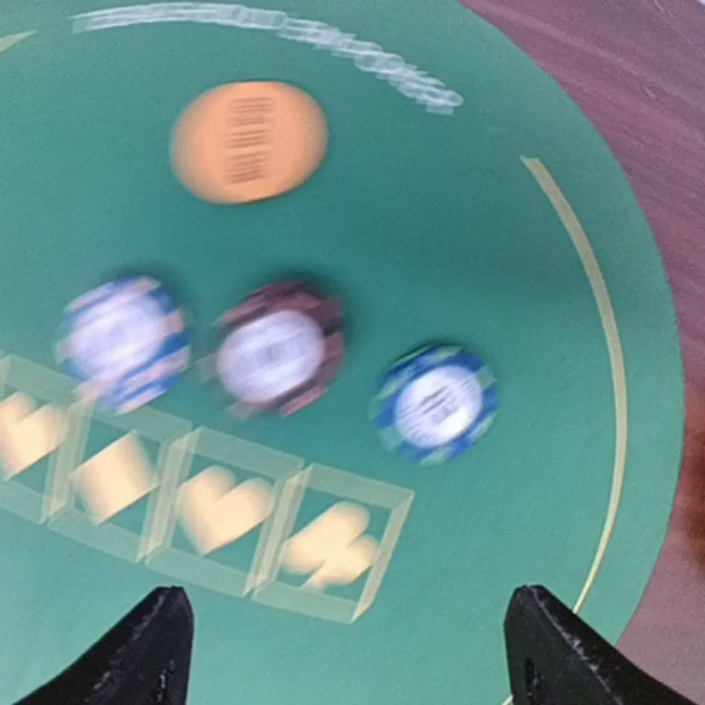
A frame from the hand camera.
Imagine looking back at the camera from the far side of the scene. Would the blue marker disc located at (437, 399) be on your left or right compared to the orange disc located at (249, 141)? Left
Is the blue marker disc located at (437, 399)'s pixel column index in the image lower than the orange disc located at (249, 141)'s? No
